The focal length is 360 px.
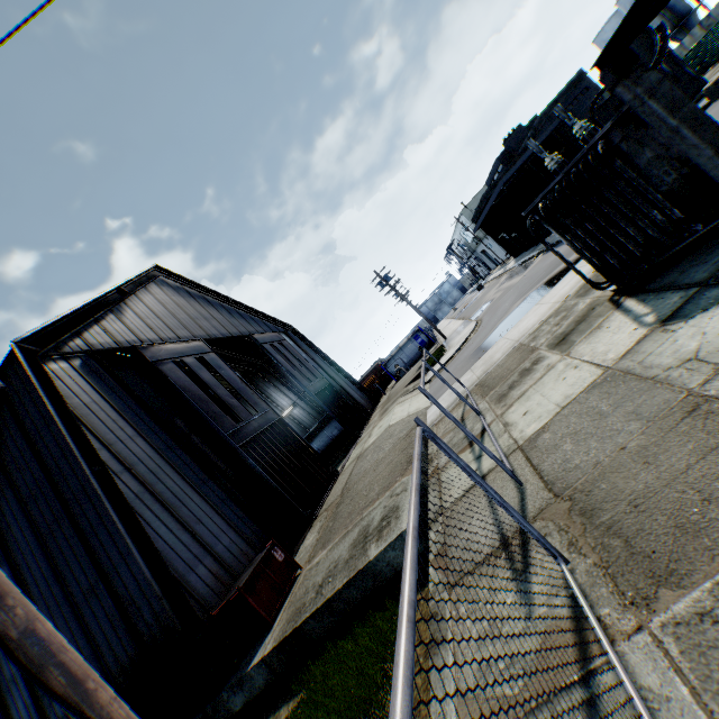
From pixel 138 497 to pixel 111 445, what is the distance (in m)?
1.93

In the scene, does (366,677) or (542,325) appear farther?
(542,325)

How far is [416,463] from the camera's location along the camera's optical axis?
280 centimetres

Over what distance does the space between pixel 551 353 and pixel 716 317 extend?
412cm

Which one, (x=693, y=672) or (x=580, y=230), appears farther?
(x=580, y=230)

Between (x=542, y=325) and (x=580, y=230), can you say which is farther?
(x=542, y=325)

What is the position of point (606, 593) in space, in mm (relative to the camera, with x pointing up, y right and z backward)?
(-2124, 2236, -3260)

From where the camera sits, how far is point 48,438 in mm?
10250

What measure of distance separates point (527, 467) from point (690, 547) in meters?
2.93

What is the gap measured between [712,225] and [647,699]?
316 inches

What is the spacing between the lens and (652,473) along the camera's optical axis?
385 cm

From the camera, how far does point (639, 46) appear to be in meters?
6.01

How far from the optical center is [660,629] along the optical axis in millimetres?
2719

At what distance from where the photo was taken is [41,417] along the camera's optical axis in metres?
10.4

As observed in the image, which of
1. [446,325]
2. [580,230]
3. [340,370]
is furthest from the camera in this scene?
[446,325]

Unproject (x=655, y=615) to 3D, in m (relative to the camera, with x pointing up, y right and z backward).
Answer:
(-2.00, 2.32, -2.82)

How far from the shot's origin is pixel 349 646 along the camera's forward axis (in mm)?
6027

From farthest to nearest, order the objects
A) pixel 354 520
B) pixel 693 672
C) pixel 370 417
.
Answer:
pixel 370 417 > pixel 354 520 > pixel 693 672

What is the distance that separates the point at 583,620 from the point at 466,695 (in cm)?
144

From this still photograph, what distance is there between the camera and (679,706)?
91.2 inches

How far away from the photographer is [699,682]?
7.63 ft

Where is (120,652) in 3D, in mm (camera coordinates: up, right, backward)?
(-7295, -5951, -8961)

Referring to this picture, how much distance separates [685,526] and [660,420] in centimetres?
160
